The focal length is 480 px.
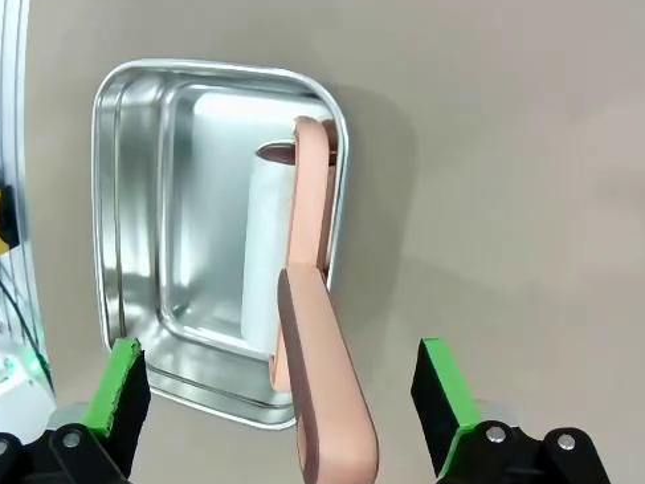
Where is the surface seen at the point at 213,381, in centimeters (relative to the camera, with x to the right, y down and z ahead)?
(-6.4, 8.3, 27.2)

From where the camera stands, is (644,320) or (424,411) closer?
(424,411)

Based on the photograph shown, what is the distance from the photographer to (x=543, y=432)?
0.891 feet

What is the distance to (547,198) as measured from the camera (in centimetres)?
23.0

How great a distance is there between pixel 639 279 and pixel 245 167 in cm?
23.3

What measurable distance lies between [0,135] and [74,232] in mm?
297

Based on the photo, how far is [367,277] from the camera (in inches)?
10.55

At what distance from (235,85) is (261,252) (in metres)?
0.09

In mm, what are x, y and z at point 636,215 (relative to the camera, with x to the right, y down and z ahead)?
(170, -13, 220)

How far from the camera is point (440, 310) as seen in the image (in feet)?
0.86

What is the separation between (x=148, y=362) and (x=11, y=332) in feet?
1.50

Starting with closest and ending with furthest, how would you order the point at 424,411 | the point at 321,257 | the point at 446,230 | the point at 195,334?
the point at 424,411, the point at 321,257, the point at 446,230, the point at 195,334

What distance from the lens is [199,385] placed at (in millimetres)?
267

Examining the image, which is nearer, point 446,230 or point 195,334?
point 446,230

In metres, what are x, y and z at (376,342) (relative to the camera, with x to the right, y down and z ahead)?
(0.032, 0.060, 0.279)

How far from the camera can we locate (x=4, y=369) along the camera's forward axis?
0.57 meters

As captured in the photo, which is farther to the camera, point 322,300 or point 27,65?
point 27,65

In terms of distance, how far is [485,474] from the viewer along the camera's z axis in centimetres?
8.6

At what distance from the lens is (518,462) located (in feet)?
0.31

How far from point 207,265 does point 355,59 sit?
0.494 ft

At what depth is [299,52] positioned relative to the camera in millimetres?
237

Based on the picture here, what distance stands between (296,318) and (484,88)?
147 millimetres

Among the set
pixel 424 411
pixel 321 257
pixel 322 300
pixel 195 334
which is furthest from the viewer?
pixel 195 334
